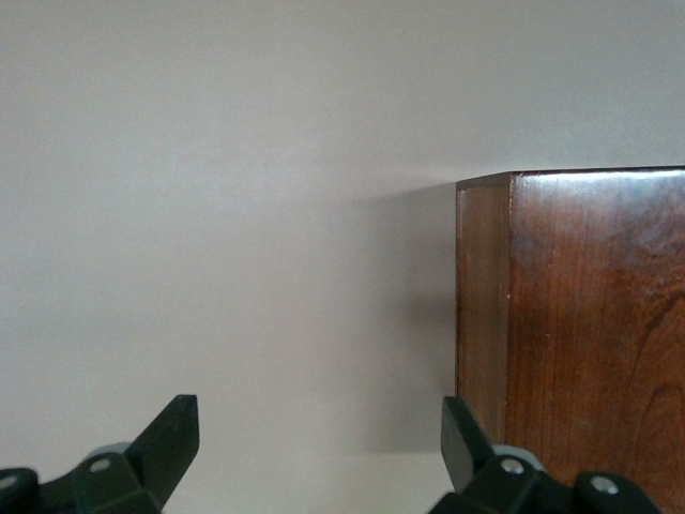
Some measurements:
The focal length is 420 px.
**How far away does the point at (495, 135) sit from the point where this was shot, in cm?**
The depth is 56.9 centimetres.

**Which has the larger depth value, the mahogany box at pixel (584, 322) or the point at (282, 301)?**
It's the point at (282, 301).

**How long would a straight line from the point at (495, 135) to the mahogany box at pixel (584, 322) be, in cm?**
About 29.6 centimetres apart.

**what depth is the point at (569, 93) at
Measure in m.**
0.557 metres from the camera.

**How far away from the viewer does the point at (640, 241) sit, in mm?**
The camera is 373 millimetres from the point at (640, 241).

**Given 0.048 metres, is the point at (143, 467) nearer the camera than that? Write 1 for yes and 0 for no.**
0

